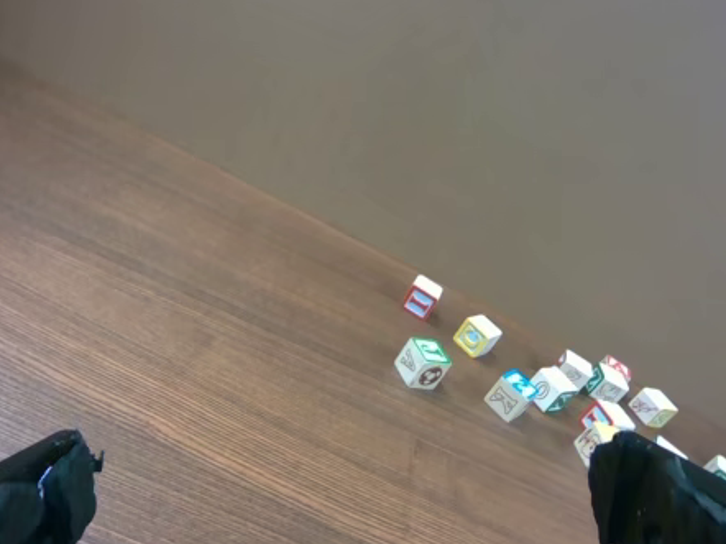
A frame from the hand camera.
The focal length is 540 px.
The span of the green-faced cube located at (422,360) from edge to edge is 39 mm.
Of the green-faced cube located at (422,360) and the red-faced cube located at (426,291), the one with the larger depth is the red-faced cube.
